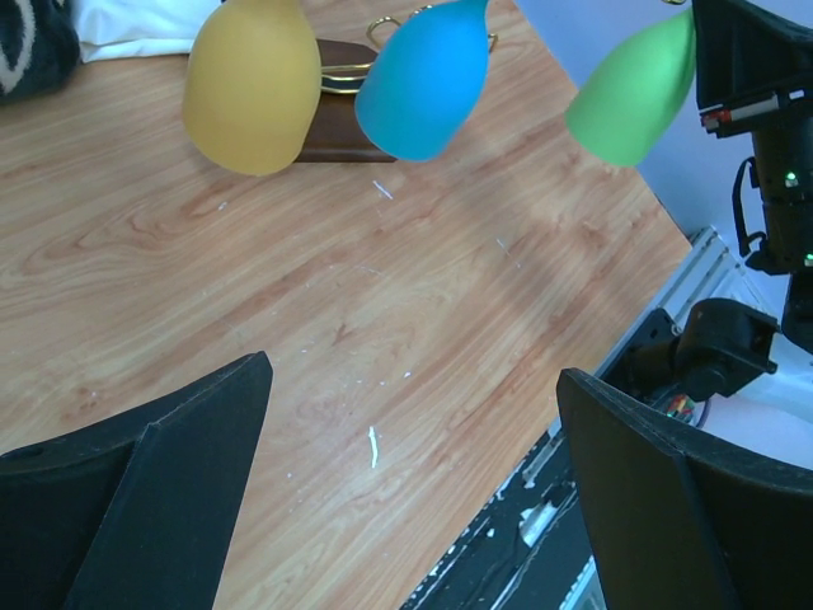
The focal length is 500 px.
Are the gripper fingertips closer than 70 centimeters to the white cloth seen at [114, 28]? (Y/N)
Y
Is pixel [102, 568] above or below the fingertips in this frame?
below
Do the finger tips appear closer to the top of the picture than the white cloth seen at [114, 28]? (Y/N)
N
